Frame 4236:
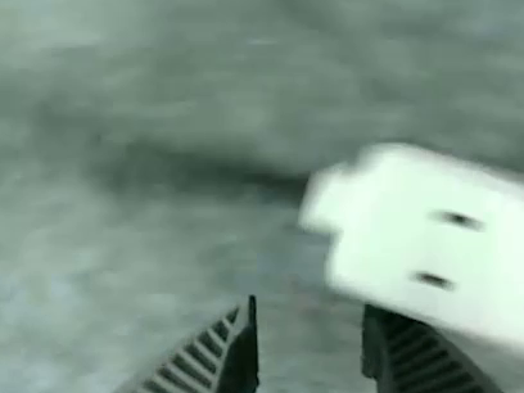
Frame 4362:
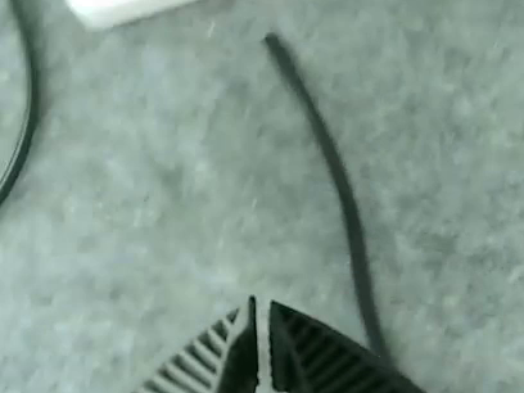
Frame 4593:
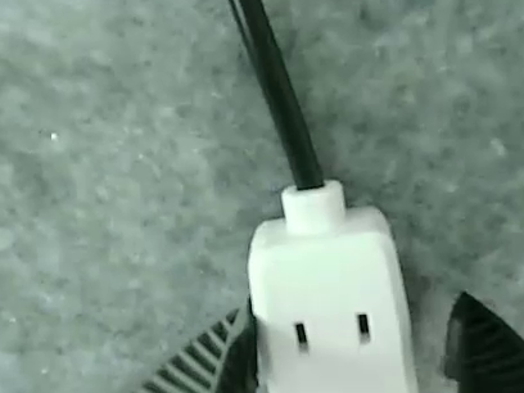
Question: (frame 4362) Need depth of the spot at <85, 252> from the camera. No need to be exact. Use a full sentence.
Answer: The camera sees the spot at <85, 252> at a depth of 171 mm.

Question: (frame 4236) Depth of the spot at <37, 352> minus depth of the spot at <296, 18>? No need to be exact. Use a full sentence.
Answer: The depth gap between the spot at <296, 18> and the farther spot at <37, 352> is 42 mm.

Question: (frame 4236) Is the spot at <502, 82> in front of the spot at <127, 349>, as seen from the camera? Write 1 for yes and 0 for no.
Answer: 1

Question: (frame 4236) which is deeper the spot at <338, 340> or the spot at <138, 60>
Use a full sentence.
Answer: Between the spot at <138, 60> and the spot at <338, 340>, the one that lies farther from the camera is the spot at <338, 340>.

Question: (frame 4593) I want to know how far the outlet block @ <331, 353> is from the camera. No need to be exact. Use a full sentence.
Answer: The scene depth at the outlet block @ <331, 353> is 113 mm.

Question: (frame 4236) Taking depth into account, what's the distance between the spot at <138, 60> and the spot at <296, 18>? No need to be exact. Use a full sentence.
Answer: The estimated distance from the spot at <296, 18> to the spot at <138, 60> is 29 mm.

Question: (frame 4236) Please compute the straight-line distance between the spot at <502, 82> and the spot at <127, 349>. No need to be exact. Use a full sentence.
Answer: Going straight from the spot at <502, 82> to the spot at <127, 349> covers 98 mm.

